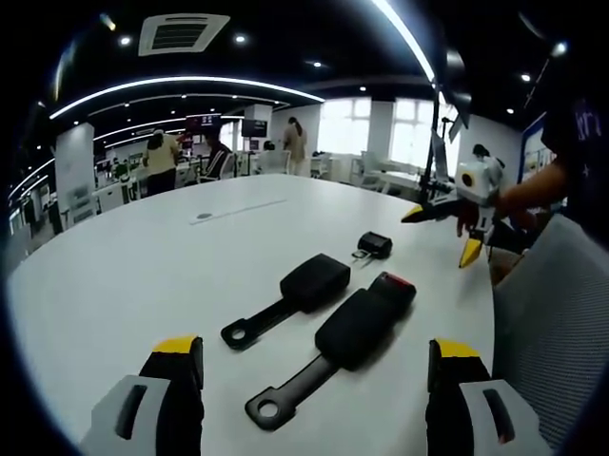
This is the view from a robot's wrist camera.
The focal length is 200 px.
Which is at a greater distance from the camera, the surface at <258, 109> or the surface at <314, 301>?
The surface at <258, 109>.
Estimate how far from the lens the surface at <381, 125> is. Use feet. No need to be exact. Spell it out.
Twelve feet.
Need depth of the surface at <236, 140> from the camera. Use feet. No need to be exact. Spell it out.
Seventeen feet.
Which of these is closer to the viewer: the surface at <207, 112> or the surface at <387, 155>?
The surface at <387, 155>.
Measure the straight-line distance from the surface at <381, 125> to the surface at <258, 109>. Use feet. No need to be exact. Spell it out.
Twelve feet.
